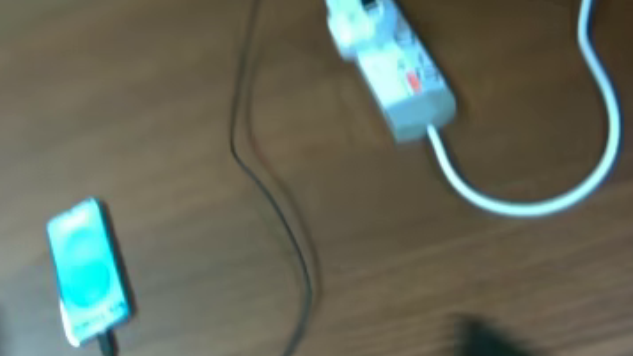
From the viewpoint of this photo, the socket at (390, 64) is 23.7 inches away.
Of the spot at (273, 140) and the spot at (568, 204), the one nearer the lens is the spot at (568, 204).
The distance of the socket at (390, 64) from the spot at (529, 208) is about 7.4 inches.
Seen from the camera, the spot at (484, 46) lies at a depth of 24.4 inches.
The spot at (414, 84) sits 23.1 inches from the camera.
The segment joining the spot at (273, 140) and the spot at (45, 250) has a length of 11.2 inches.
